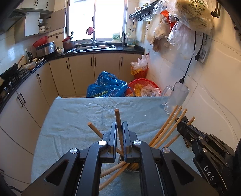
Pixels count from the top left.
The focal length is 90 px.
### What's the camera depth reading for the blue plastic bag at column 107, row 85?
77.8 centimeters.

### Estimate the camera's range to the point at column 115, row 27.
134.5 centimeters.

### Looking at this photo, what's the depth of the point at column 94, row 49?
111.4 centimeters.

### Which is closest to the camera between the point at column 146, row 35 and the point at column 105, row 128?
The point at column 105, row 128.

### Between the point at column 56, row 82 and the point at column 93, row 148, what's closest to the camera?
The point at column 93, row 148.

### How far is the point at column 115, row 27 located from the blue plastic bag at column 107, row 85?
137.9 centimeters.

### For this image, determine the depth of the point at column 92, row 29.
111.0 centimeters.

